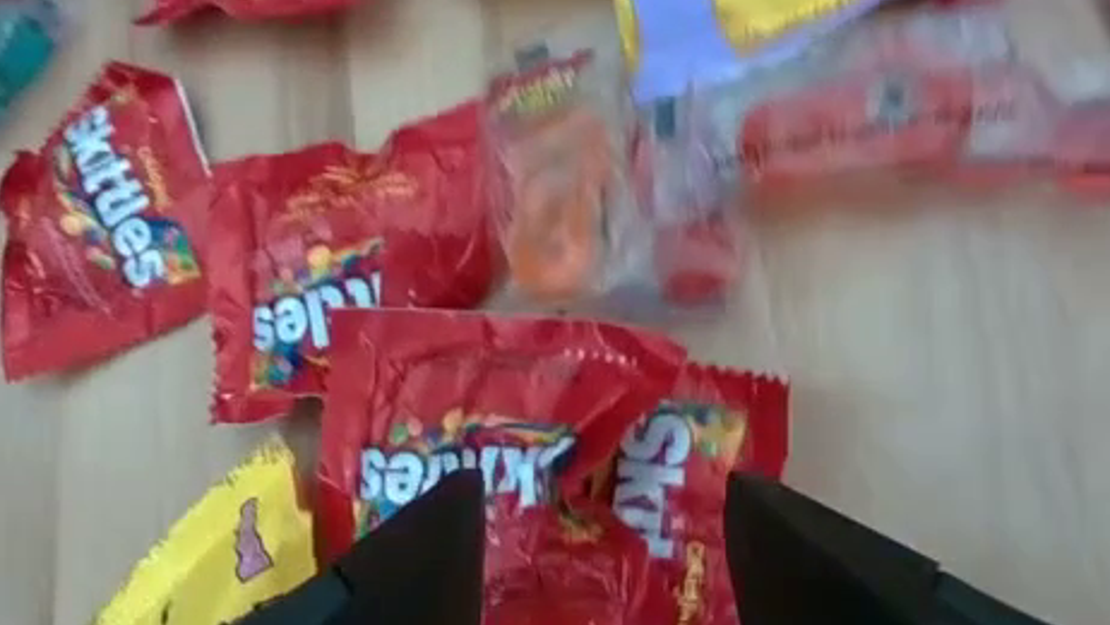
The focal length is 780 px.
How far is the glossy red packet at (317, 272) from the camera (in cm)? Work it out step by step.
True size ≈ 7.2 cm
Edge pixels: (209, 300), (489, 230)
Size in the image = √((489 − 209)² + (300 − 230)²) = 289 px
Distance = focal length × true size / size in the image = 780 × 7.2 / 289 = 19.4 cm
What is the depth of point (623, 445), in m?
0.15
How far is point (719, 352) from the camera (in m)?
0.16
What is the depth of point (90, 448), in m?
0.20
